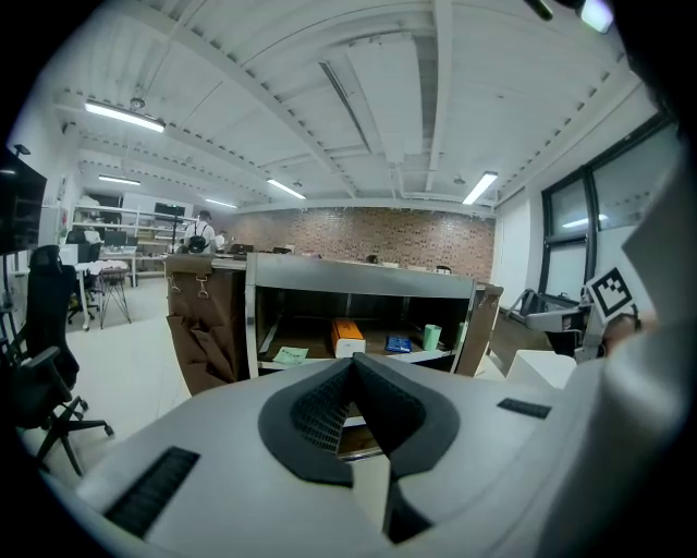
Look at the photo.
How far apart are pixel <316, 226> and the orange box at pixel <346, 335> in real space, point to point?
About 4.35 metres
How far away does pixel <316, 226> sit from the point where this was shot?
About 4.43 metres
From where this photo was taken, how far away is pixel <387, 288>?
About 0.45 metres
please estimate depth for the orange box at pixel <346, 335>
About 0.51 metres
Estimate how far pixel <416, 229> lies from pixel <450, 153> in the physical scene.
About 1.90 metres
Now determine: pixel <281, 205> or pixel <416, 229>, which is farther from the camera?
Pixel <281, 205>
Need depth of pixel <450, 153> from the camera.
About 1.93 metres
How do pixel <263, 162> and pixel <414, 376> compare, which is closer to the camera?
Pixel <414, 376>
